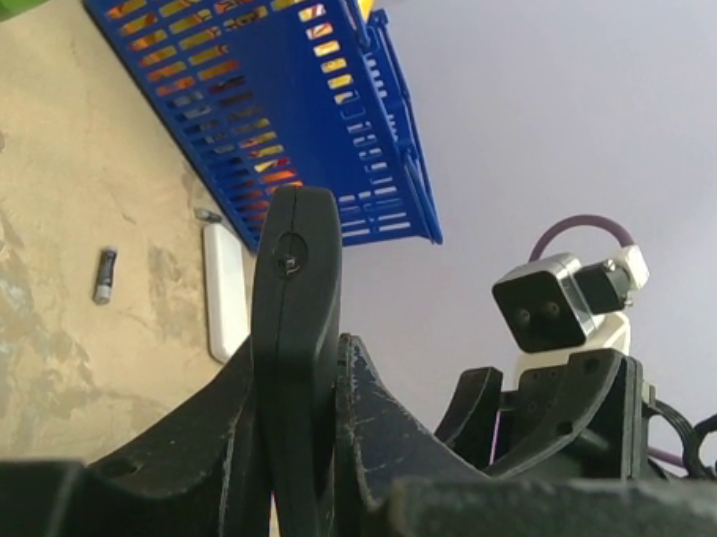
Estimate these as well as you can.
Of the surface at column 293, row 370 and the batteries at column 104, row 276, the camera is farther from the batteries at column 104, row 276.
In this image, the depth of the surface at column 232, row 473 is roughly 8 cm.
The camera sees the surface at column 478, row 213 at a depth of 84 cm.
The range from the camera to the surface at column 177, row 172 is 56 cm.
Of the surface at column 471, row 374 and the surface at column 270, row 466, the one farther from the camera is the surface at column 471, row 374.
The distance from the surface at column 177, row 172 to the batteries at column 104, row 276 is 18 cm.
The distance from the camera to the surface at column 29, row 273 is 34 cm.
